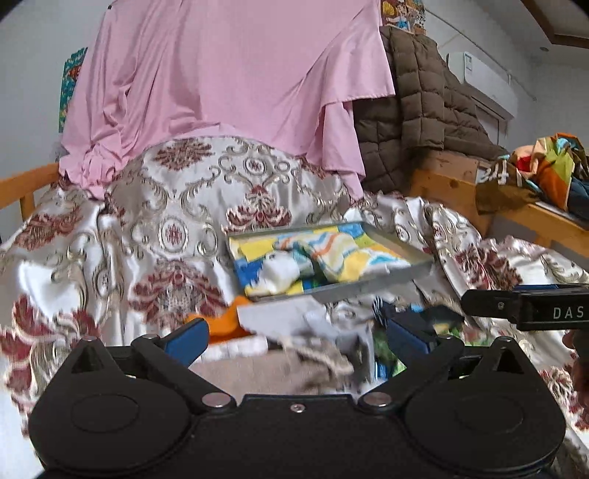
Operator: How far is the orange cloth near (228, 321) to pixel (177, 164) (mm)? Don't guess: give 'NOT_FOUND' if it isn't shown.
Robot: ~468 mm.
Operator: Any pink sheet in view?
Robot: Yes.
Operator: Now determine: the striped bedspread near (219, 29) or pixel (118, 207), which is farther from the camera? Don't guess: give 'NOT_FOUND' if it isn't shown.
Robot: NOT_FOUND
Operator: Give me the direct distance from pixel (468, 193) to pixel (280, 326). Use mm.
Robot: ~619 mm.
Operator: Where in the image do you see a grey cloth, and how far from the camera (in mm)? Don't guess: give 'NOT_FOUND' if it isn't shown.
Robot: (291, 321), 312 mm
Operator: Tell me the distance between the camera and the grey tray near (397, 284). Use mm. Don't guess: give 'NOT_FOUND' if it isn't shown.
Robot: ~458 mm.
